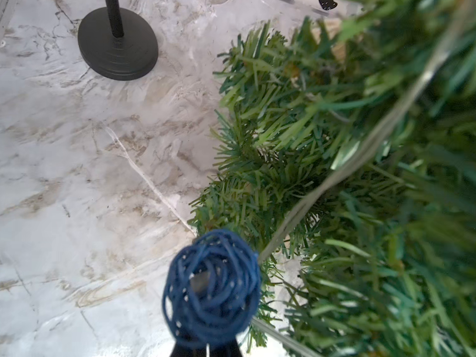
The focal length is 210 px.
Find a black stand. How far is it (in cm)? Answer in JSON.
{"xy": [117, 38], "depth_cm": 31.3}
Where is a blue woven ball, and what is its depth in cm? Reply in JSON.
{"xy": [211, 315], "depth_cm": 6.9}
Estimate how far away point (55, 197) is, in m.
0.26
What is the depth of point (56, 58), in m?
0.30
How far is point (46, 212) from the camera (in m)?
0.26
